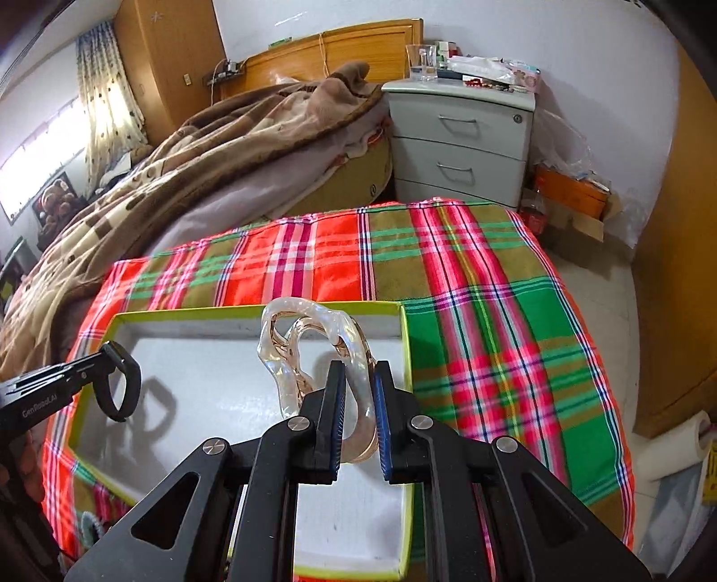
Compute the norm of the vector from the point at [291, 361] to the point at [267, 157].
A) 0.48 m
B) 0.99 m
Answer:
A
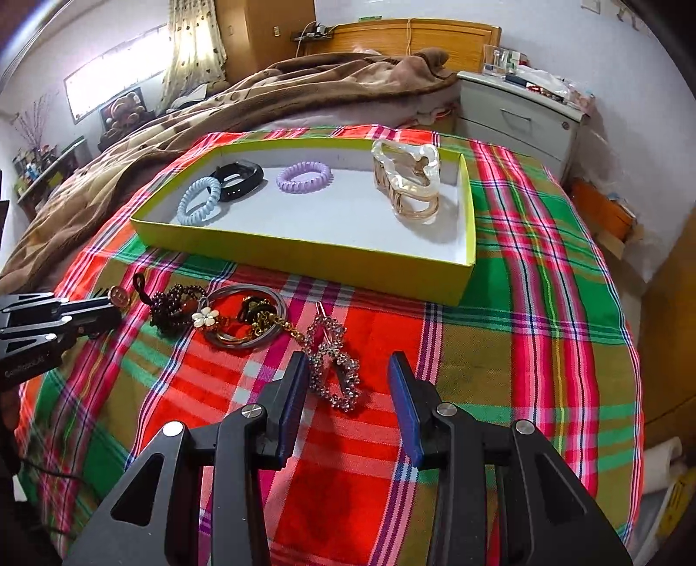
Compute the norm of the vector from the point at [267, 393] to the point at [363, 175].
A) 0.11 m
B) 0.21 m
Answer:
B
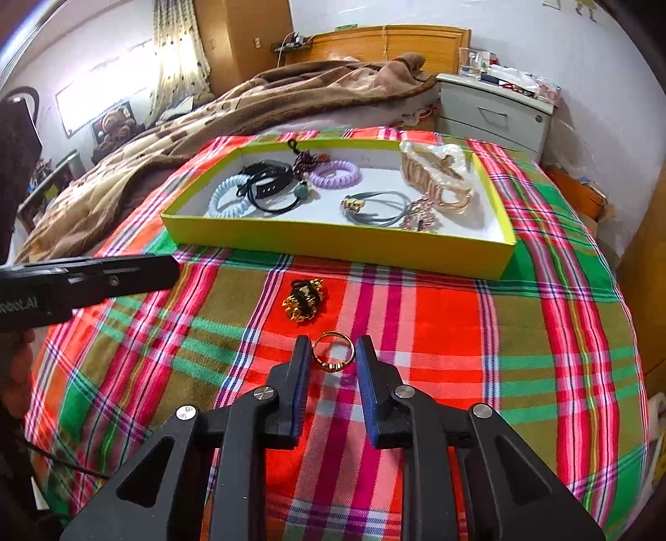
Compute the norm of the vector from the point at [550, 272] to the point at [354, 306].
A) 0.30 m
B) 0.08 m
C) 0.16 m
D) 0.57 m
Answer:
C
